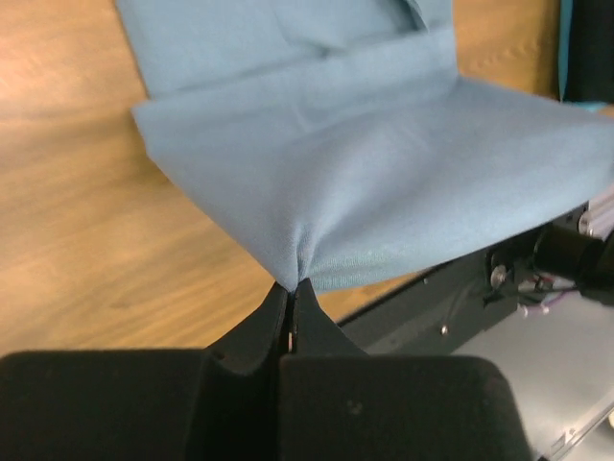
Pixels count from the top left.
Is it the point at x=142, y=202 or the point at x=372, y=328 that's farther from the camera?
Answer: point at x=372, y=328
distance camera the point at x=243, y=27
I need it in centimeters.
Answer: 25.1
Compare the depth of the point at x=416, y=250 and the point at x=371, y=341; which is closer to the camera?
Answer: point at x=416, y=250
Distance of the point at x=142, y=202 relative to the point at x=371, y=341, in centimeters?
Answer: 26.8
